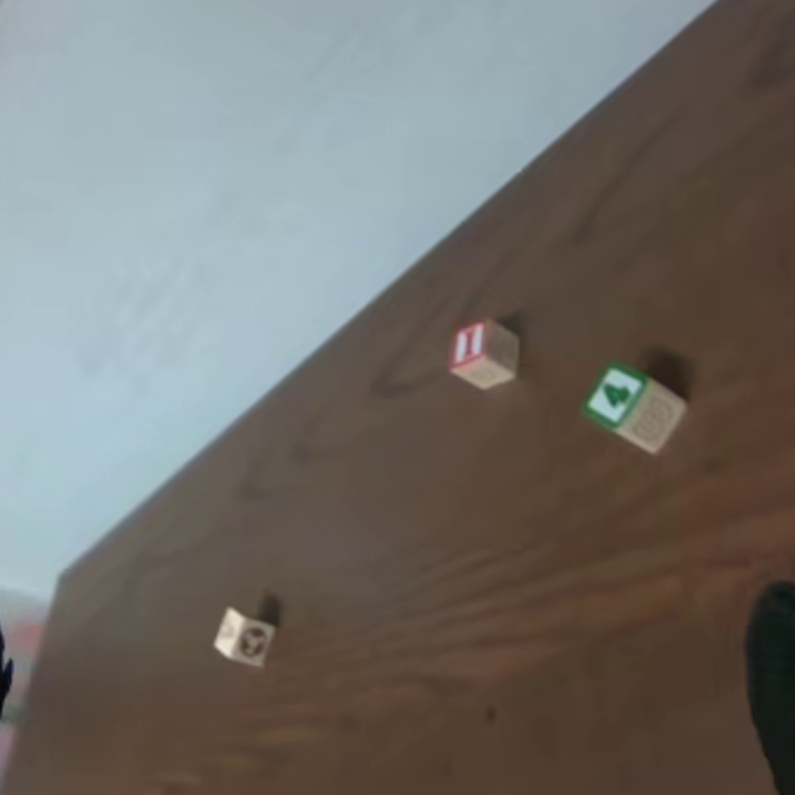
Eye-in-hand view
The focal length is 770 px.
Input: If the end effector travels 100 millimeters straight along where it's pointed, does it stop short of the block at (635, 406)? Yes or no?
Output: Yes.
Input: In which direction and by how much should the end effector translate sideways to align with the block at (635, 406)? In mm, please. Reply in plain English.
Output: 124 millimeters to the right to line up with the block at (635, 406).
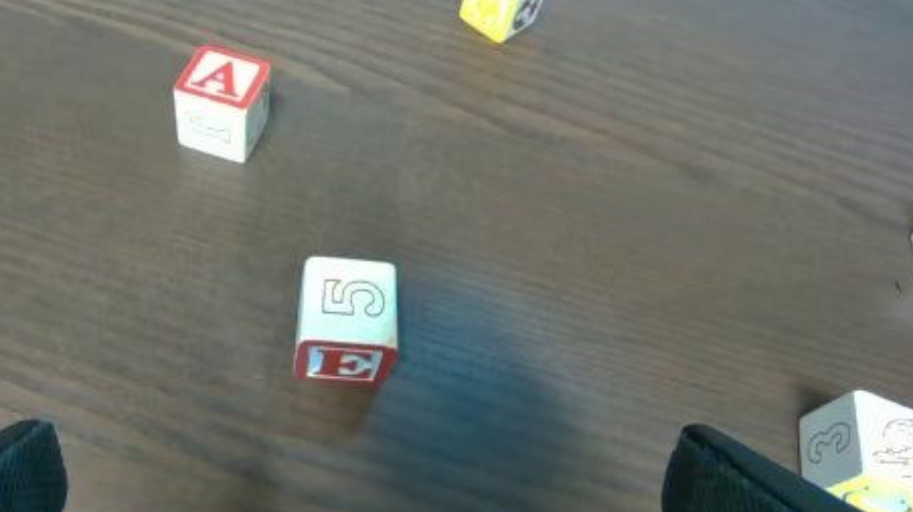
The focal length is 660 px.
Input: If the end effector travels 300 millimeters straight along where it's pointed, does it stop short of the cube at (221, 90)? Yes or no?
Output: No.
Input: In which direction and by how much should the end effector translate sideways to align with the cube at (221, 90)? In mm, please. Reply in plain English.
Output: 52 millimeters to the left to line up with the cube at (221, 90).
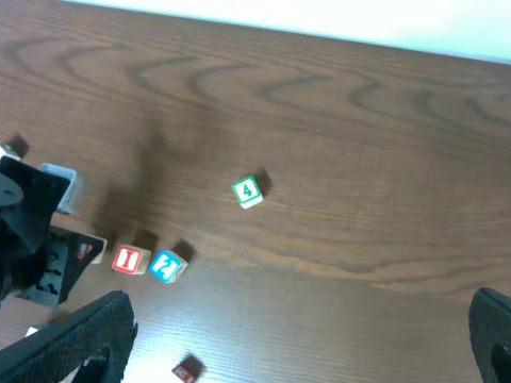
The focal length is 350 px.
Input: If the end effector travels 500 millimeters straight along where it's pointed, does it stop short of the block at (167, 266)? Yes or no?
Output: No.
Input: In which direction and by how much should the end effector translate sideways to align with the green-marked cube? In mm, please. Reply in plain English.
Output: 63 millimeters to the left to line up with the green-marked cube.
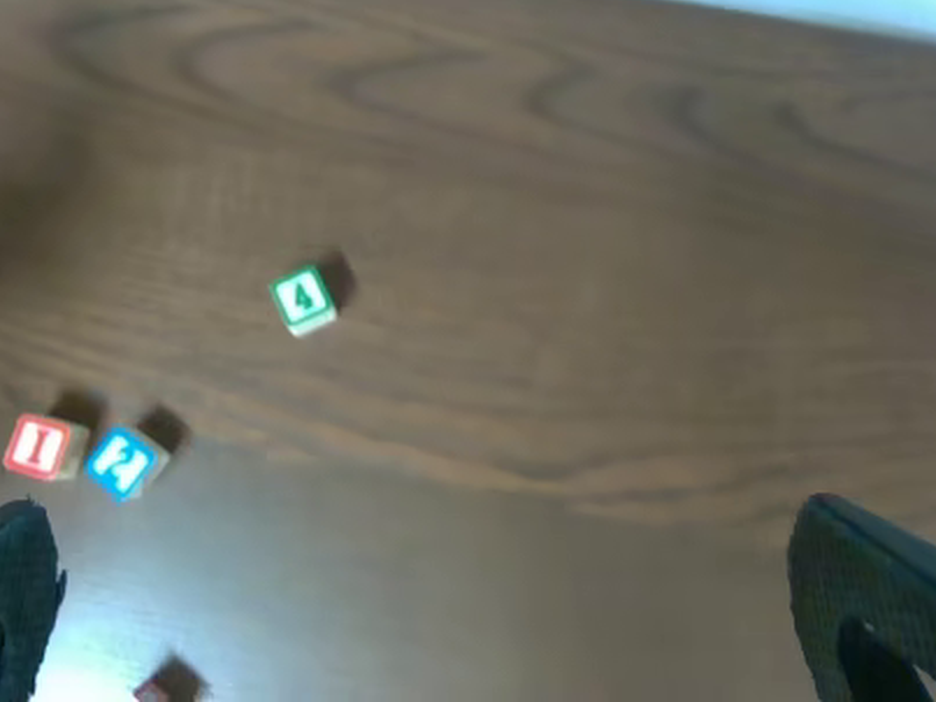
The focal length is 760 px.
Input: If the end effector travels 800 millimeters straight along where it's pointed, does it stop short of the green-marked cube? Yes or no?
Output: No.
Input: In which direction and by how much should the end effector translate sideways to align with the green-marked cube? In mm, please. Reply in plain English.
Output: 66 millimeters to the left to line up with the green-marked cube.
